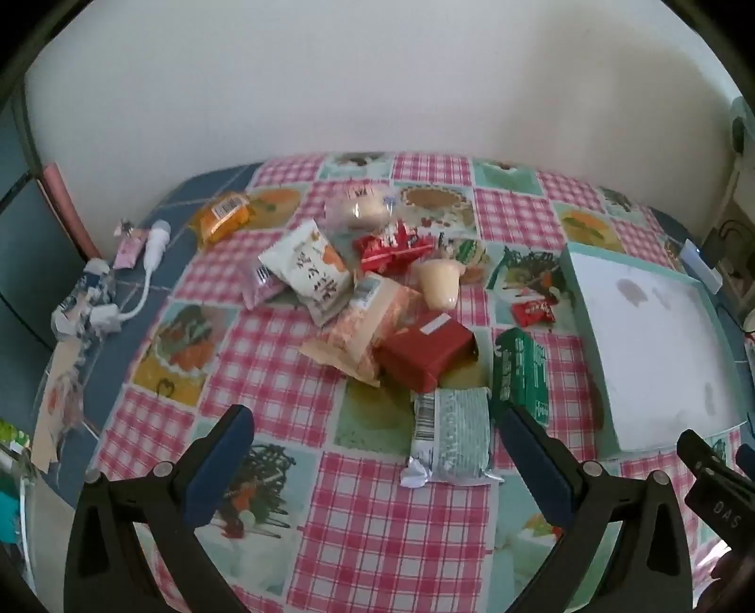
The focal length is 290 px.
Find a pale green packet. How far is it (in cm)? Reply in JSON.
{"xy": [452, 439], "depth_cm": 16.3}
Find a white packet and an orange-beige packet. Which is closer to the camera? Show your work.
White packet: pixel (302, 258), depth ~ 25.4 cm
Orange-beige packet: pixel (378, 303), depth ~ 22.2 cm
Compare the depths: 22.2 < 25.4
Closer to the camera: orange-beige packet
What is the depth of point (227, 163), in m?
0.536
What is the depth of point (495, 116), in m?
0.370
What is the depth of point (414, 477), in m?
0.162
